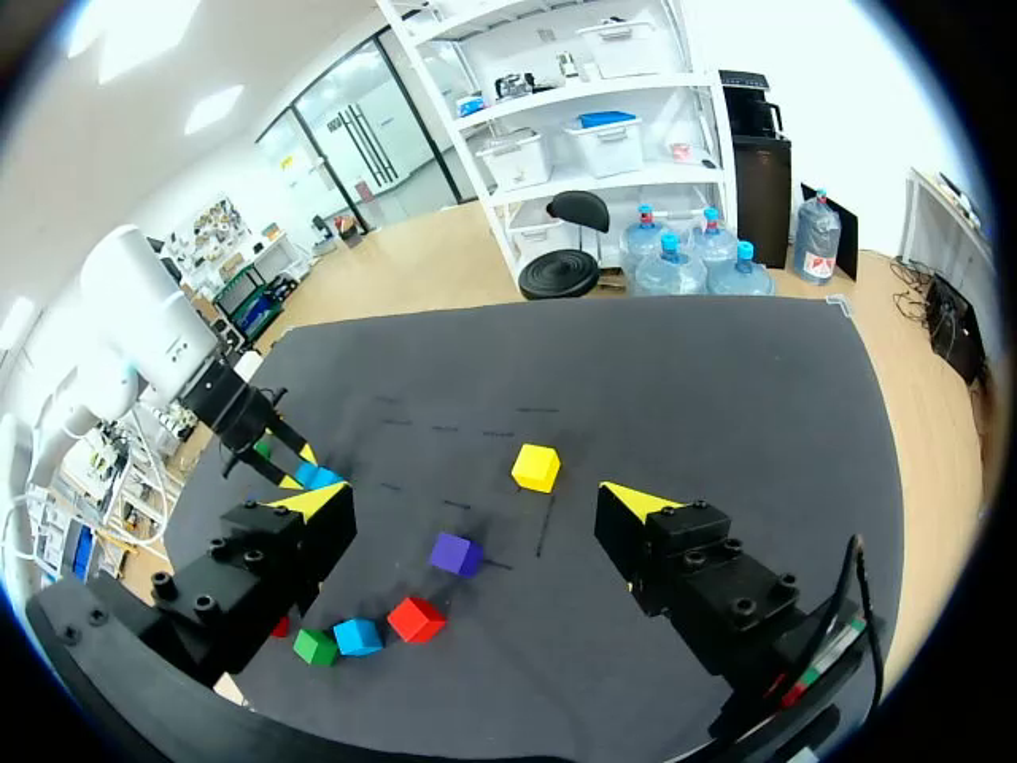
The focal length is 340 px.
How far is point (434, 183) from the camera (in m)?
3.441
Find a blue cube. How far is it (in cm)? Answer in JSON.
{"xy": [358, 639], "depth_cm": 20.4}
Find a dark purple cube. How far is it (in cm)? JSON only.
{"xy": [456, 555], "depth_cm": 24.0}
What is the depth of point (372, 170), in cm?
344.8
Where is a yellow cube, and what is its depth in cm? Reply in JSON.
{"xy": [537, 464], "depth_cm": 27.4}
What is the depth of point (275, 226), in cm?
379.1
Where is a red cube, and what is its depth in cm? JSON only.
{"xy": [415, 619], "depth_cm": 21.0}
